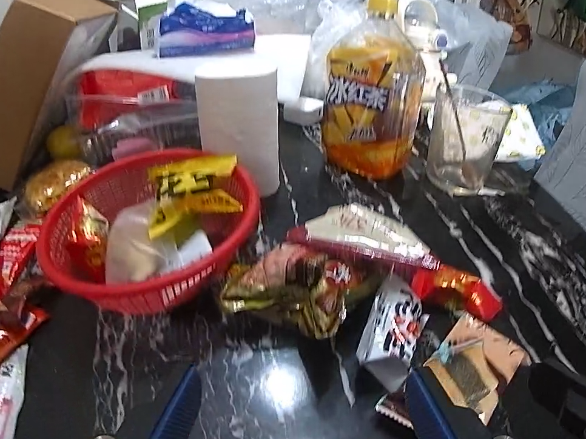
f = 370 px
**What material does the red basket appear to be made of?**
The red basket appears to be made of plastic.

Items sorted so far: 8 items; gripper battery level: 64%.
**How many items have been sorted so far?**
So far, 8 items have been sorted.

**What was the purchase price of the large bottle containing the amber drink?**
The price of the bottle cannot be determined from the photo.

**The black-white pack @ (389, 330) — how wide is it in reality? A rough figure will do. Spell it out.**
Three centimetres.

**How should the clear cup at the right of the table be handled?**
It should be gripped gently around its sides and kept upright, since a thin stick or utensil is standing inside it.

